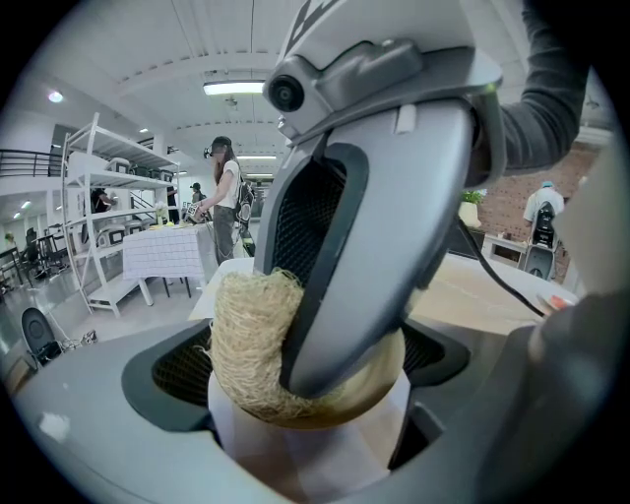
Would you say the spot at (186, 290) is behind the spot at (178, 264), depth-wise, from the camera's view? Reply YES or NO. YES
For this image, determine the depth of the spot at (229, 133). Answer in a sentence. The spot at (229, 133) sits about 2933 millimetres away.
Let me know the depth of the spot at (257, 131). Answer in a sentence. It's roughly 3033 millimetres from the lens.
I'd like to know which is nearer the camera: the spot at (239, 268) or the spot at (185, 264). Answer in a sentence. The spot at (239, 268) is nearer the lens.
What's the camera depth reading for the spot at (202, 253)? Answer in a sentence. The depth is 1142 millimetres.
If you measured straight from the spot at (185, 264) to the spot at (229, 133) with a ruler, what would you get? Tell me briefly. Looks like 3744 millimetres.
